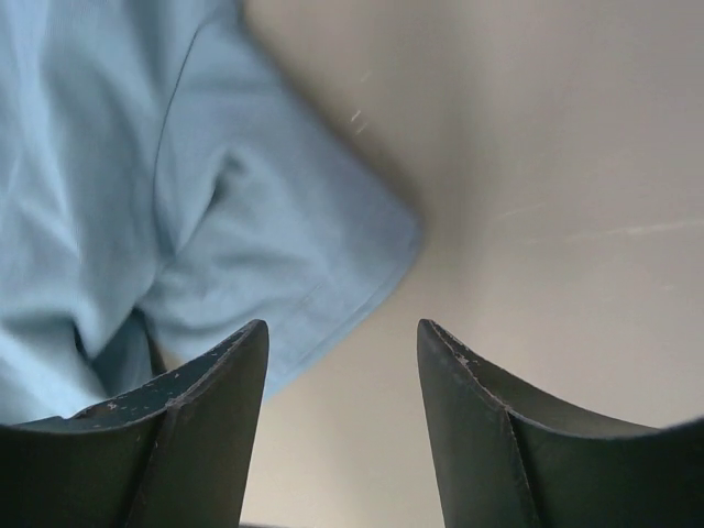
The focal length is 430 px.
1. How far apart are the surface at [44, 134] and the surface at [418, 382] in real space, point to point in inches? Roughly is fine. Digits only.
8
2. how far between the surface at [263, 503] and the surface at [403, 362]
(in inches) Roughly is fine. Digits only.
6
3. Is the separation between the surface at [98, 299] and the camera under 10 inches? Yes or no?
Yes
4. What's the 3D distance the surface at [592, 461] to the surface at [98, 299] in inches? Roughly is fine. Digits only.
8
